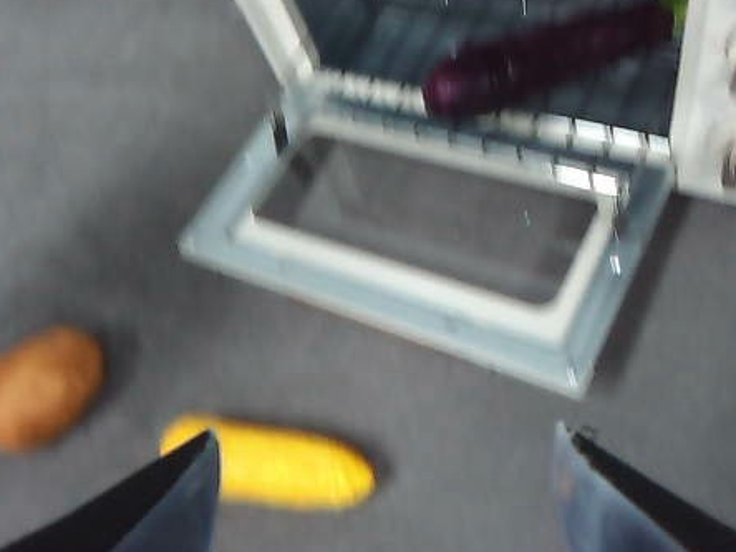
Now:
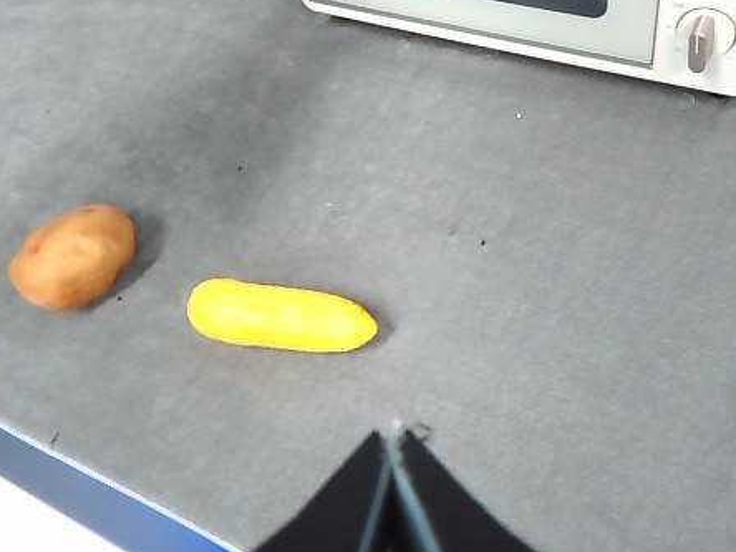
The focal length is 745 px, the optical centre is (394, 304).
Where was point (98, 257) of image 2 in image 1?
[61, 396]
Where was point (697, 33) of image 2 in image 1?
[731, 154]
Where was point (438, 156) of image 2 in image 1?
[439, 265]
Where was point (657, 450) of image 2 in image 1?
out of view
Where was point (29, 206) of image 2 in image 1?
out of view
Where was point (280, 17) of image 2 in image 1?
[260, 97]
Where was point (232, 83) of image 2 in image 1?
[211, 176]
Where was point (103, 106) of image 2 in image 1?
[71, 202]
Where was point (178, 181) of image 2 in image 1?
[152, 291]
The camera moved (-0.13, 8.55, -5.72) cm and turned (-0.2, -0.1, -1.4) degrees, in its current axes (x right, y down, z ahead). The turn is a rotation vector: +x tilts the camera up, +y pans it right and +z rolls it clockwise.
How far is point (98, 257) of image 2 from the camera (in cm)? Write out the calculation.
Same point in image 1: (61, 396)
Lens distortion: small
Corrected for the turn = (61, 396) rotated by (0.2, 0.1, 1.4) degrees = (61, 385)
Parallax in y = 385 - 257 = 128 px
Pixels from centre = 385 - 304 = 81 px
Depth = (focal length * move down - pixels from centre * move ahead) / parallax = (745 * 8.55 - 81 * (-5.72)) / 128 = (6369.75 - (-463.32)) / 128 = 6833.07 / 128 = 53.4 cm
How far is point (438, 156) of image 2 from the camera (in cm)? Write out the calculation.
Same point in image 1: (439, 265)
Lens distortion: small
Corrected for the turn = (439, 265) rotated by (0.2, 0.1, 1.4) degrees = (441, 264)
Parallax in y = 264 - 156 = 108 px
Pixels from centre = 264 - 304 = -40 px
Depth = (focal length * move down - pixels from centre * move ahead) / parallax = (745 * 8.55 - (-40) * (-5.72)) / 108 = (6369.75 - 228.8) / 108 = 6140.95 / 108 = 56.9 cm
